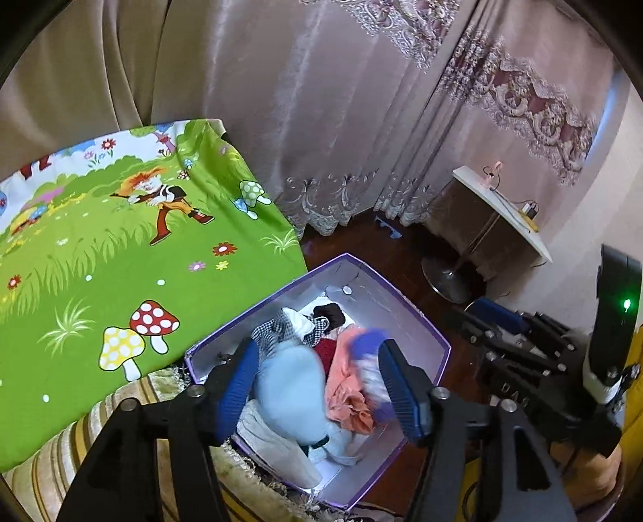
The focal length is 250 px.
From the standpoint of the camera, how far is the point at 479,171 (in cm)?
128.3

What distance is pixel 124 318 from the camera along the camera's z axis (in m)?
0.226

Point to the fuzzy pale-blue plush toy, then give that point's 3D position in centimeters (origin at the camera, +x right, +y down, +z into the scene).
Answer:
(291,392), at (-2.8, 12.7, 25.4)

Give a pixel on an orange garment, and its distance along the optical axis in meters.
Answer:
[347,401], 0.291 meters

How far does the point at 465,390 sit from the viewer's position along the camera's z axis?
3.402 ft

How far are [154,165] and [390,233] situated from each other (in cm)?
161.1

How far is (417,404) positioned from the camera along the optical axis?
0.076 metres

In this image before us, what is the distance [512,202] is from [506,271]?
1.661 feet

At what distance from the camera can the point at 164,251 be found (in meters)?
0.308

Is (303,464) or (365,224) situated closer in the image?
(303,464)

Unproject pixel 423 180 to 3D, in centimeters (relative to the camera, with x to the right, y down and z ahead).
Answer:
(71.0, -64.9, 145.9)

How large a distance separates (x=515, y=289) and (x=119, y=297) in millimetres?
1715

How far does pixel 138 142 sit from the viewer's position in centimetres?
45.4

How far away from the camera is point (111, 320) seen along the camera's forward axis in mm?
217

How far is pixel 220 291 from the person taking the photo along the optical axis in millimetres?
300

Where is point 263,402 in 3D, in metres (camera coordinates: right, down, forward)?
(-0.060, 0.139, 0.249)

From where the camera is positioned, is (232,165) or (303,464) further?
(232,165)

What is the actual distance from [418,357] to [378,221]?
155.6 centimetres

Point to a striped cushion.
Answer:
[44, 478]

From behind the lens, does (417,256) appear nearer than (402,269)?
No
